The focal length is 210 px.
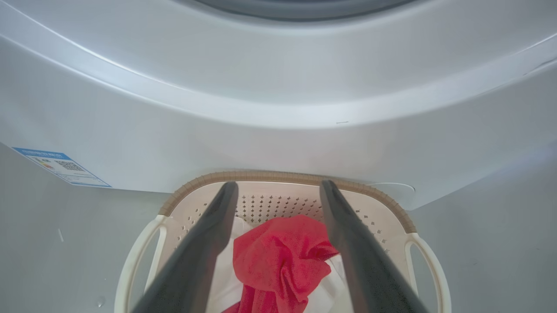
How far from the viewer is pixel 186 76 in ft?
0.573

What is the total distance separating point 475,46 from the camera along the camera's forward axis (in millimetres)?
142

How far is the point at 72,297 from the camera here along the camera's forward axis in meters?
0.305

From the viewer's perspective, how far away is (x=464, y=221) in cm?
45.2

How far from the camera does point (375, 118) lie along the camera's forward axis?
0.191m

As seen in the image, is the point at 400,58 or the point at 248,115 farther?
the point at 248,115

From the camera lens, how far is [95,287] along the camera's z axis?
31.6cm

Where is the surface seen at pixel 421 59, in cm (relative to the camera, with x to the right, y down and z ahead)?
(10.7, -8.2, 15.5)

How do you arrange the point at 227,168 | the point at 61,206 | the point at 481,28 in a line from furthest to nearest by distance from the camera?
the point at 61,206
the point at 227,168
the point at 481,28

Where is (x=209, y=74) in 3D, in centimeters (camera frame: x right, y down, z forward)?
(-5.7, -7.8, 17.3)

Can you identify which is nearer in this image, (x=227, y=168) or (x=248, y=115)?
(x=248, y=115)

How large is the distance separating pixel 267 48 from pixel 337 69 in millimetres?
57

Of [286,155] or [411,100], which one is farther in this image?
[286,155]

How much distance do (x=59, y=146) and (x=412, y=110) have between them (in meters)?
0.388

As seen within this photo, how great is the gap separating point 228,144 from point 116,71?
0.114 metres

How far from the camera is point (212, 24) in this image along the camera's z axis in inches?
5.53

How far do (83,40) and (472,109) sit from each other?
31.5cm

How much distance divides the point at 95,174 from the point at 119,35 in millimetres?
259

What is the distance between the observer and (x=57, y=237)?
34.0 centimetres

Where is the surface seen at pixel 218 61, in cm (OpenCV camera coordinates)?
(-4.8, -8.4, 16.3)

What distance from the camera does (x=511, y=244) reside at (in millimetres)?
439

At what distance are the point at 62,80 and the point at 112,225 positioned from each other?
0.291 meters

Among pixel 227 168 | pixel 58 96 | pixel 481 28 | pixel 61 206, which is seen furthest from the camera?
pixel 61 206
